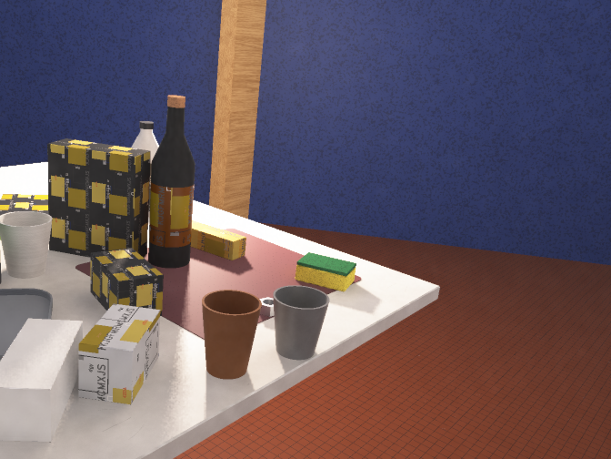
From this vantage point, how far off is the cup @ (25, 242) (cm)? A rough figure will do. 101cm.
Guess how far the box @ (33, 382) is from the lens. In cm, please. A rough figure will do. 65cm.
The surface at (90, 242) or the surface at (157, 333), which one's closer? The surface at (157, 333).
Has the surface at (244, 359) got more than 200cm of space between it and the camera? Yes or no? No.
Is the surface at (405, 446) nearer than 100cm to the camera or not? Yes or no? No.
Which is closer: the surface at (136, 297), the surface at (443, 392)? The surface at (136, 297).
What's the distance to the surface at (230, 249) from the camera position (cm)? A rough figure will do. 121cm.
